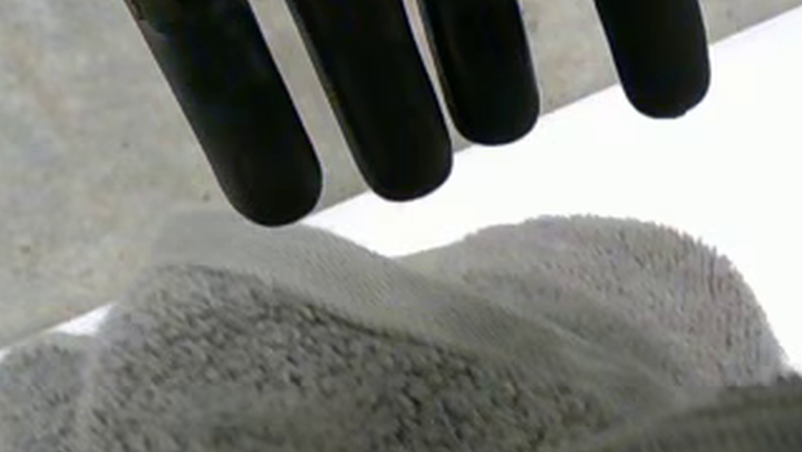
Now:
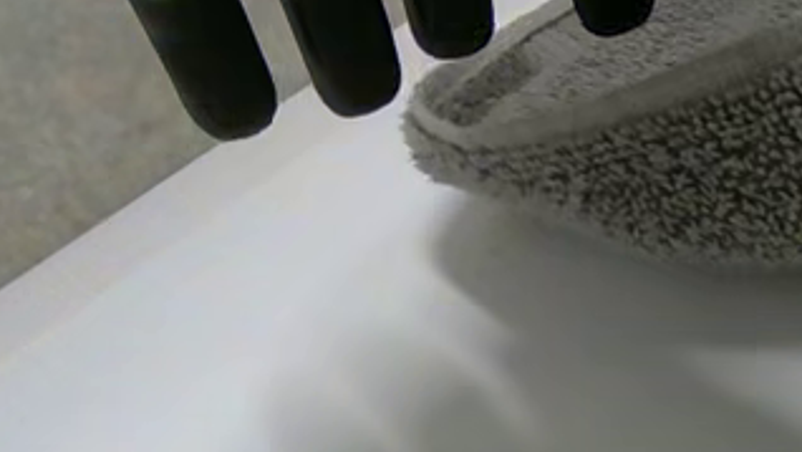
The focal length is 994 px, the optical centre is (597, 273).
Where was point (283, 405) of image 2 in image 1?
out of view
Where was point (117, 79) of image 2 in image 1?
out of view
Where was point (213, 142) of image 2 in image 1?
out of view
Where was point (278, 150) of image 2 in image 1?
out of view
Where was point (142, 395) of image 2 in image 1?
out of view
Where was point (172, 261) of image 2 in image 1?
out of view
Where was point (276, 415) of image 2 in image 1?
out of view
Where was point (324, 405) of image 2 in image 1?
out of view
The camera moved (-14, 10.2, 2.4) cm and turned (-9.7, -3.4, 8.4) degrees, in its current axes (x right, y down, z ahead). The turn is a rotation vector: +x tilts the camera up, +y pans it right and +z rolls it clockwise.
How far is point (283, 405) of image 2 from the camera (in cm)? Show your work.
Match in image 1: out of view, so can't triangulate
Depth by eye: about 28.2 cm
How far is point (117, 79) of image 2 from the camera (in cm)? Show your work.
Match in image 1: out of view, so can't triangulate
Depth by eye: about 54.9 cm
